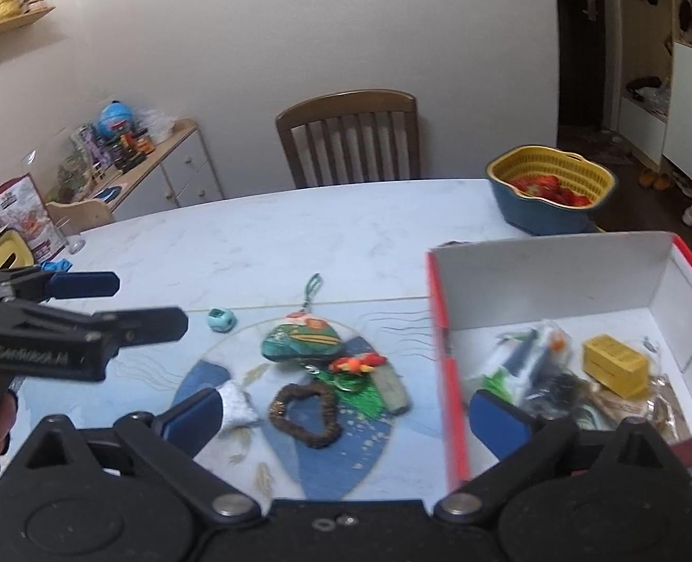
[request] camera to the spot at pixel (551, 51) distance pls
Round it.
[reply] 101cm, roughly.
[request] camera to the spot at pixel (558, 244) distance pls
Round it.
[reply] 33cm, roughly.
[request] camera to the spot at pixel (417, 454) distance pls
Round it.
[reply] 31cm, roughly.
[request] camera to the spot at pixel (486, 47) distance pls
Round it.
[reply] 104cm, roughly.
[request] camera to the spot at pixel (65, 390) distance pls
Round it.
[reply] 43cm, roughly.
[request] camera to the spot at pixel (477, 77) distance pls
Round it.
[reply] 111cm, roughly.
